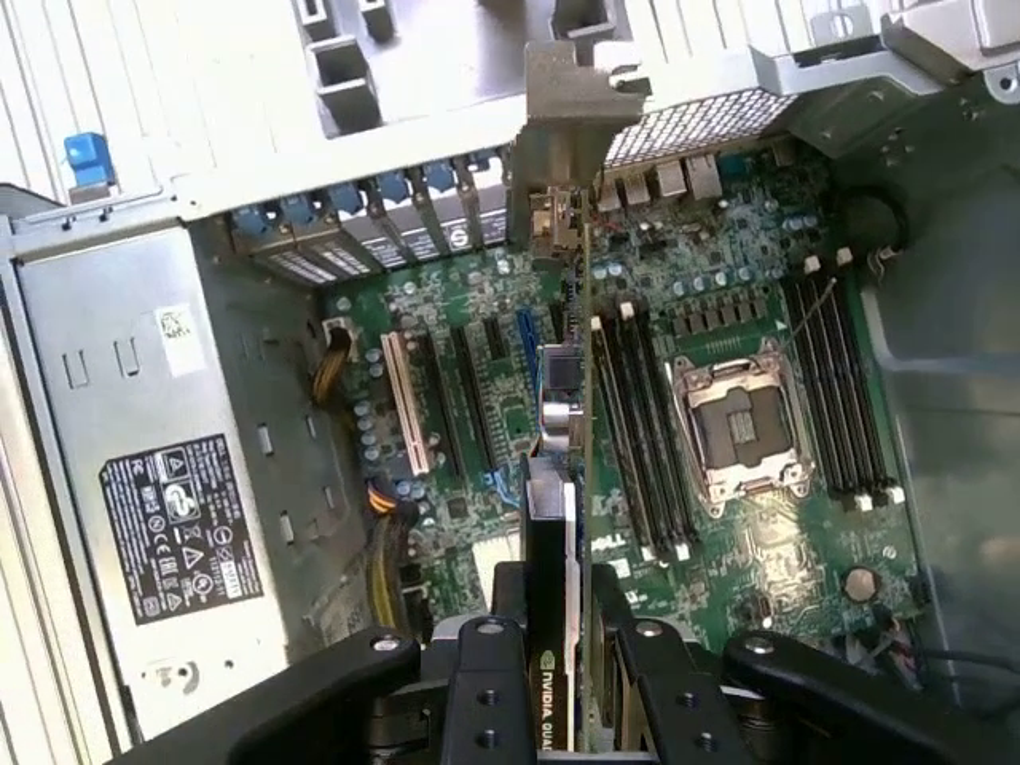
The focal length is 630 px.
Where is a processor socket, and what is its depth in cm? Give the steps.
Pixel: (741, 423)
Edge pixels: (727, 361), (756, 490)
Size in pixels = sqrt((756 - 727)^2 + (490 - 361)^2) = 132 px
True size: about 8.1 cm
Depth = focal length * true size / size in pixels = 630 * 8.1 / 132 = 38.7 cm
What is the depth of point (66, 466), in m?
0.238
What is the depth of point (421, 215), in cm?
28.7
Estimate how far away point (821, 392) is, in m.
0.387
